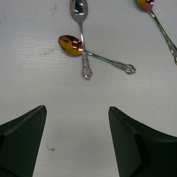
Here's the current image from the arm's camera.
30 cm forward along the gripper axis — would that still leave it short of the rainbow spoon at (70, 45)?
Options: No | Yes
No
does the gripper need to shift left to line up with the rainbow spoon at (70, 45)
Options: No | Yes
Yes
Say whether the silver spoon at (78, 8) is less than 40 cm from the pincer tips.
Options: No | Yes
Yes
